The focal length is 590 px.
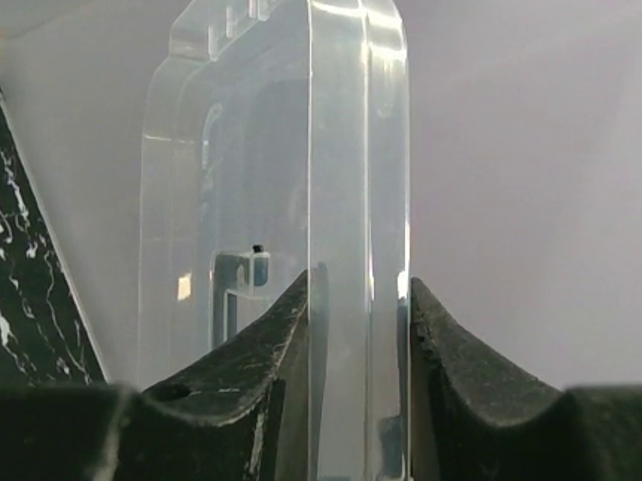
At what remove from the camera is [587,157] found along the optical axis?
1.918ft

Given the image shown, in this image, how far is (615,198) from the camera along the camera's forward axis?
580mm

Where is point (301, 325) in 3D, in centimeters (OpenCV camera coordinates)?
(-0.3, 1.6, 11.2)

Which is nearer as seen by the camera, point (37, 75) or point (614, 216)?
point (614, 216)

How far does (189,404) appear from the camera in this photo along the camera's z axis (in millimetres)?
74

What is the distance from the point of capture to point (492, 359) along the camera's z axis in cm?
9.0

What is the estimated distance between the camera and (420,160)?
25.03 inches

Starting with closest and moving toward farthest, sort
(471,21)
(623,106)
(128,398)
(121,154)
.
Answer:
1. (128,398)
2. (623,106)
3. (471,21)
4. (121,154)

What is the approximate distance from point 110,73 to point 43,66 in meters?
0.09

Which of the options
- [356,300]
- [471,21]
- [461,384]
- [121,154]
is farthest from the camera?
[121,154]

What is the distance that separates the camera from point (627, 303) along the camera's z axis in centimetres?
58.4

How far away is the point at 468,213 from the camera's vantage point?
0.62 metres

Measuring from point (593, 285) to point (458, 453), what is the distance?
0.61 meters

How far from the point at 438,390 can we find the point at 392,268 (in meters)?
0.05

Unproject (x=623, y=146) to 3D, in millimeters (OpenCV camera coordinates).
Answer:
(312, -97, 574)

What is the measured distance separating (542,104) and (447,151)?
111 millimetres

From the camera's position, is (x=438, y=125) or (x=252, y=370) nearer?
(x=252, y=370)

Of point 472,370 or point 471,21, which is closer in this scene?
point 472,370

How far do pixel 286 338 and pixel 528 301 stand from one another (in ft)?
1.84

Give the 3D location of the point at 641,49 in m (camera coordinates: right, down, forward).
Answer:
(0.328, -0.195, 0.563)

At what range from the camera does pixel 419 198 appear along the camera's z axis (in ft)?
2.09

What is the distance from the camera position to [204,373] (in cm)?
8.8
